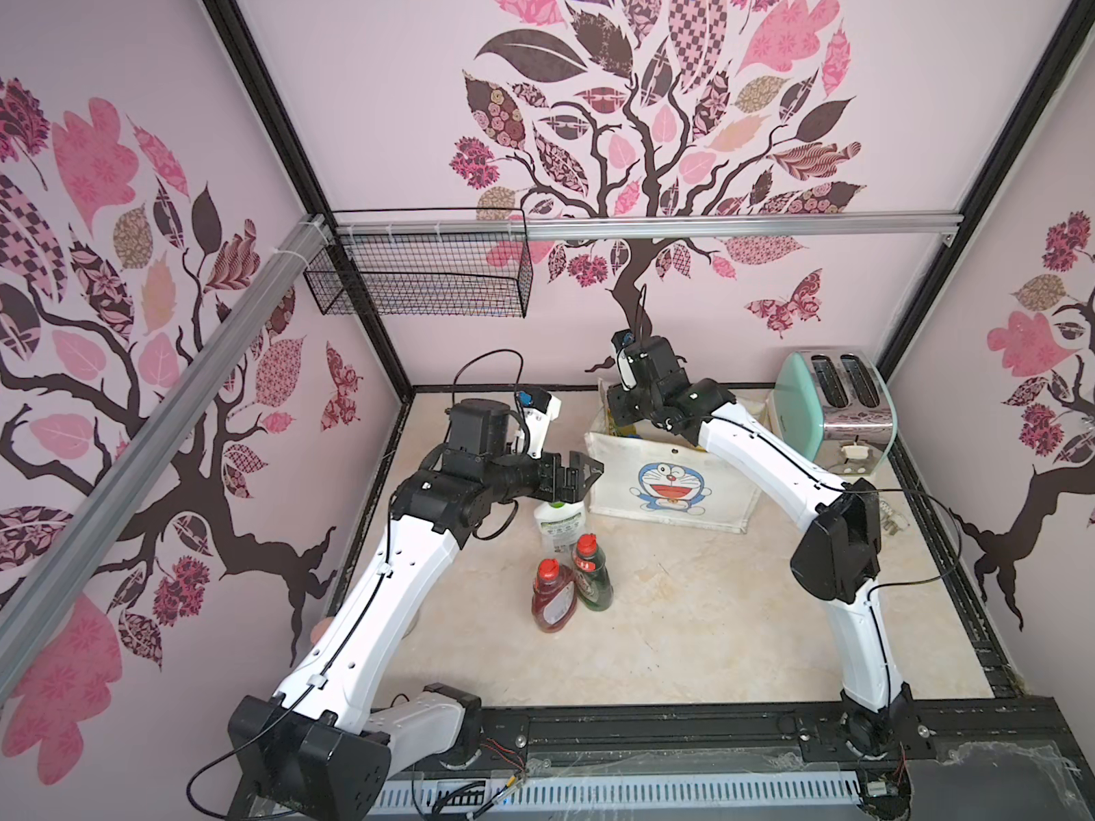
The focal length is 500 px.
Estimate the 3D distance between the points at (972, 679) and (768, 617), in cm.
32.8
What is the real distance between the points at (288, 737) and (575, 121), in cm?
89.9
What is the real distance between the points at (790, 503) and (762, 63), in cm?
67.9
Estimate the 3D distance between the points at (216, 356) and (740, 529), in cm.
89.0
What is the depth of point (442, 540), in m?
0.485
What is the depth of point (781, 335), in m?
1.202
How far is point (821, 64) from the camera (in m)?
0.766
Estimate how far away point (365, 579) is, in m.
0.453
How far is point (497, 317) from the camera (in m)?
0.905
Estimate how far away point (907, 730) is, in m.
0.757
